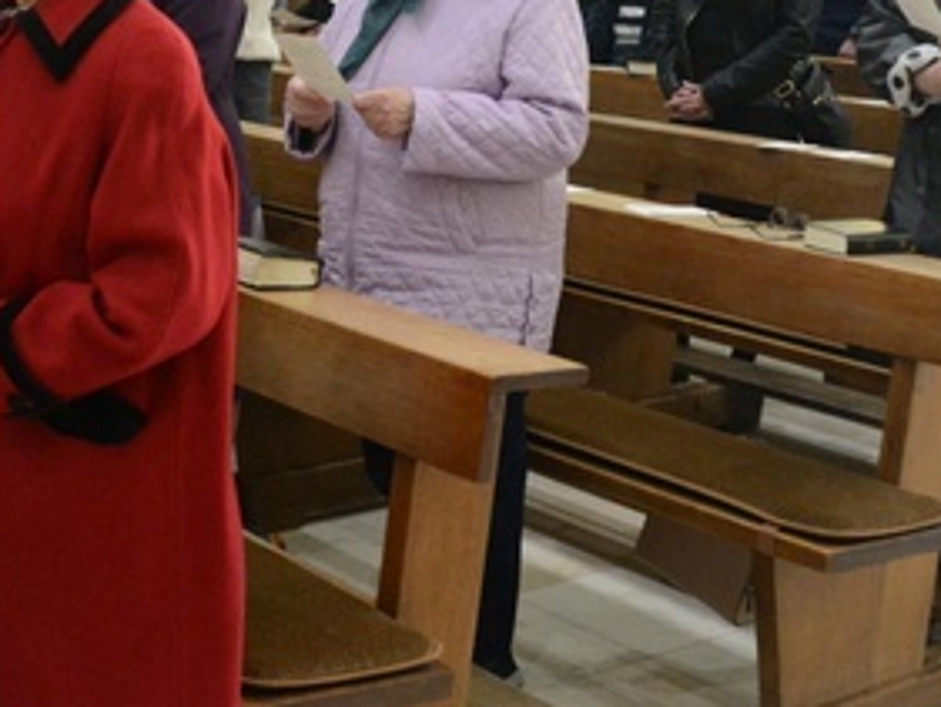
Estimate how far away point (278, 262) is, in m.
2.895
